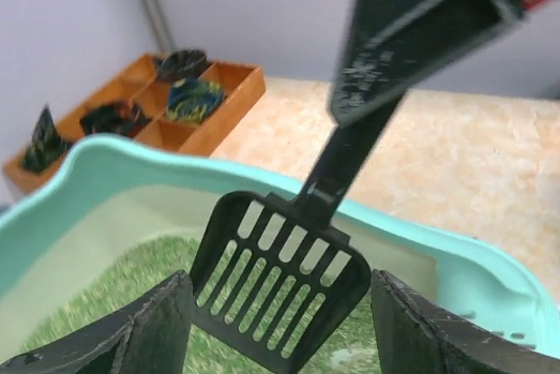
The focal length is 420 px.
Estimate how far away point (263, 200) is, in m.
0.234
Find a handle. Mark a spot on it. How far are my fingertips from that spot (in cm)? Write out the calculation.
Where the fingertips would meet: at (282, 281), depth ≈ 14.9 cm
Handle: at (349, 147), depth ≈ 20.2 cm
Forward = object depth - fingertip depth = 20.2 - 14.9 = 5.3 cm
Right of the fingertips ≈ 3.3 cm
Down from the fingertips ≈ -5.8 cm
Straight-line distance = √(forward² + right² + down²) = √(5.3² + 3.3² + (-5.8)²) = 8.5 cm
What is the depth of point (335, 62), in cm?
74.5
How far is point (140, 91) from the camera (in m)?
0.699
